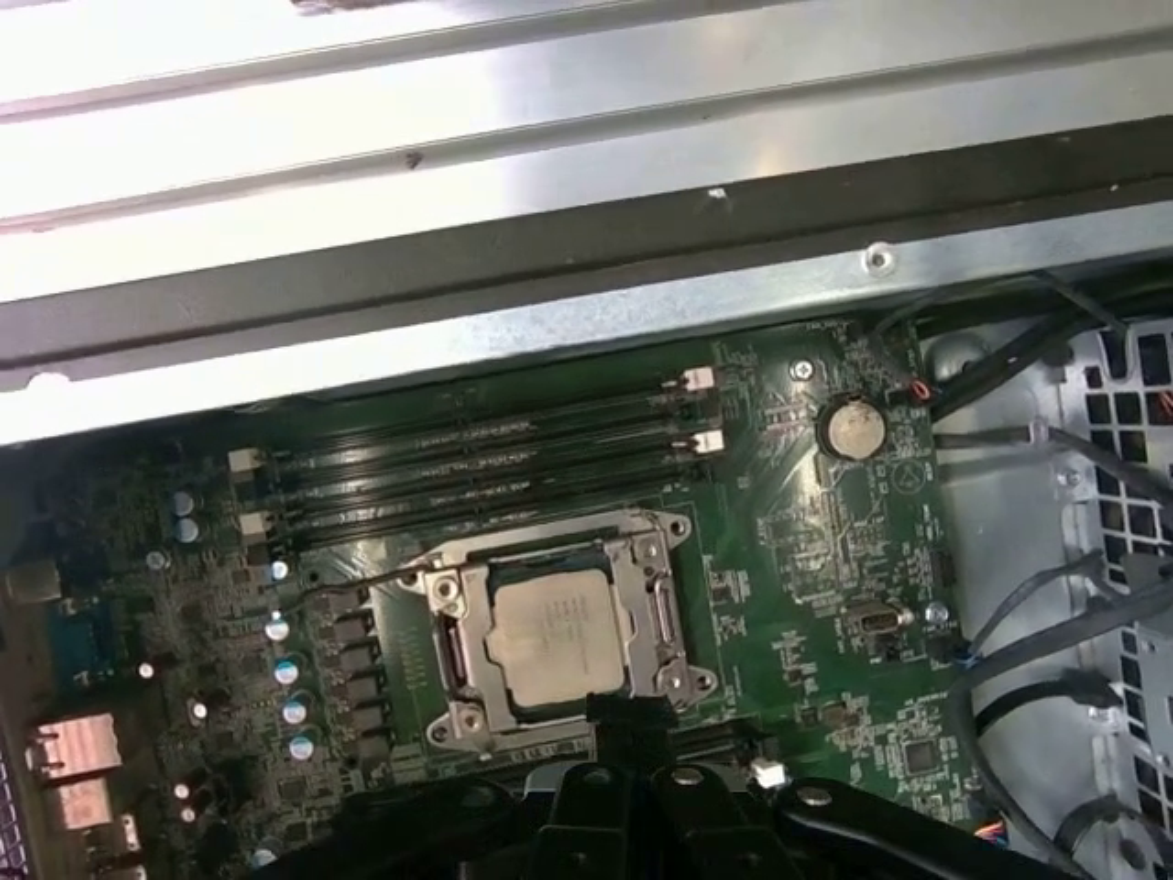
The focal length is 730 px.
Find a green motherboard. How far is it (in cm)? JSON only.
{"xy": [332, 600], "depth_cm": 24.5}
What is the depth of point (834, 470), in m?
0.260
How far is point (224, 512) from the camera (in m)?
0.248
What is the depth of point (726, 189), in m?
0.101
